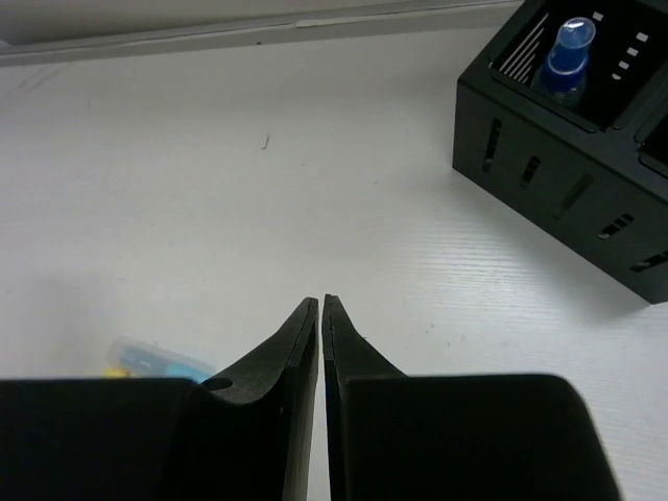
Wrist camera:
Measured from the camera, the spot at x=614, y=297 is 31.4 centimetres away.
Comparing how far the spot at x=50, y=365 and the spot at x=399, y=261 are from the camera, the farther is the spot at x=50, y=365.
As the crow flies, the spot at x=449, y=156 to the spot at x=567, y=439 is 36.6 centimetres.
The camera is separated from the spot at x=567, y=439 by 3.1 centimetres.
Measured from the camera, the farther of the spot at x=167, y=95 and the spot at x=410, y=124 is the spot at x=167, y=95.
